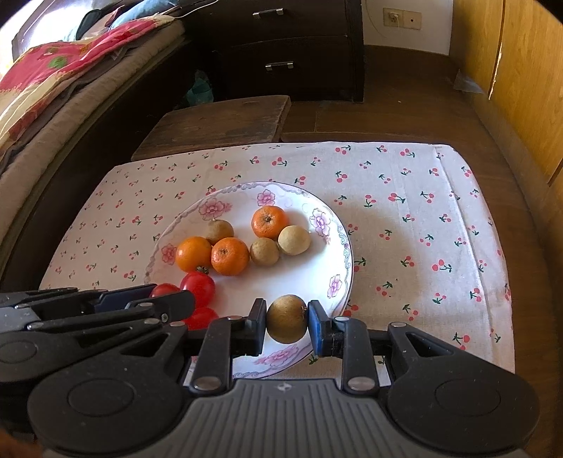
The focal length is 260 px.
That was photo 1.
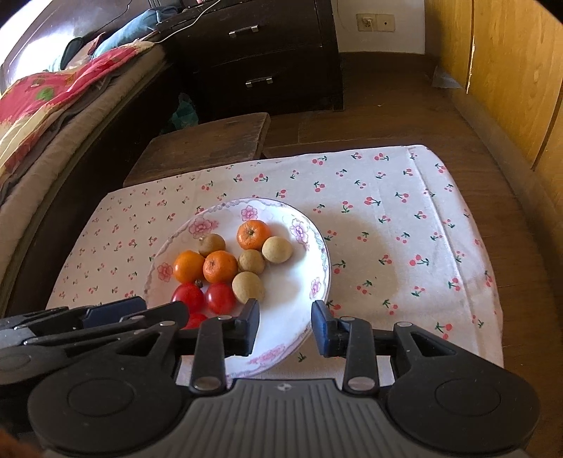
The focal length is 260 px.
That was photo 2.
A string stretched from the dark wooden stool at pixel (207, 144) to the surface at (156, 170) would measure 107 mm.
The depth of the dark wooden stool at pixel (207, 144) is 434 mm.
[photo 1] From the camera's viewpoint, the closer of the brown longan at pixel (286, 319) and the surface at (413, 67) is the brown longan at pixel (286, 319).
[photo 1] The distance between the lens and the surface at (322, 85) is 781 mm.
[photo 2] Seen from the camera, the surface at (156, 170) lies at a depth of 431 mm.
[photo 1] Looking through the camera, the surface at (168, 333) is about 81 mm away.
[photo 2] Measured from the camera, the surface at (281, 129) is 846 mm away.
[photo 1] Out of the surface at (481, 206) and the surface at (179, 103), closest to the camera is the surface at (481, 206).
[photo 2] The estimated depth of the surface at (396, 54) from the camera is 905 mm.
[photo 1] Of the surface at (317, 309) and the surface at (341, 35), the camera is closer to the surface at (317, 309).
